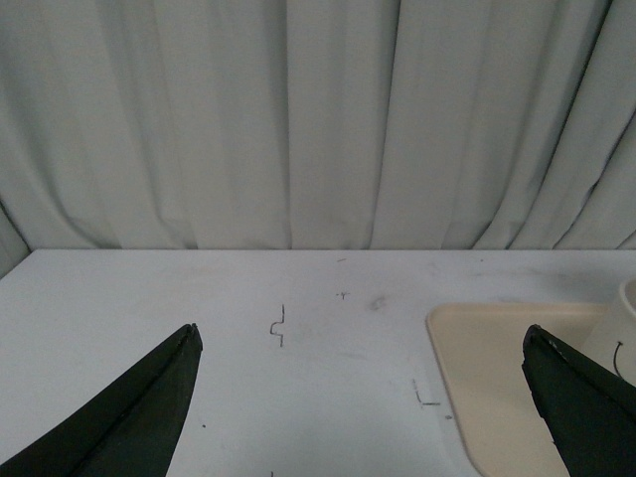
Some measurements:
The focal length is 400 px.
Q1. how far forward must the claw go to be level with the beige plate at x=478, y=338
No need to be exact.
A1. around 0.26 metres

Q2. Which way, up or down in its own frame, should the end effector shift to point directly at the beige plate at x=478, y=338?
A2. down

